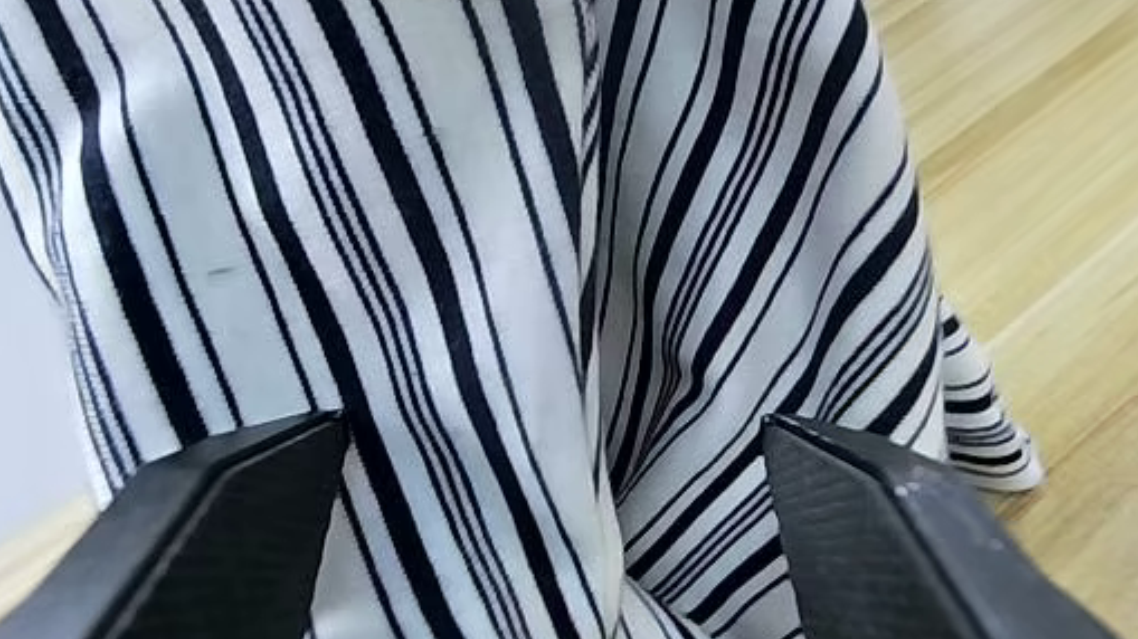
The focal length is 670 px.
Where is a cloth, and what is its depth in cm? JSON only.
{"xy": [479, 137], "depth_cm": 9.4}
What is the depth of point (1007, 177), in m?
0.30
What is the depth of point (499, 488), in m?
0.10
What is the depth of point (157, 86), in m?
0.09
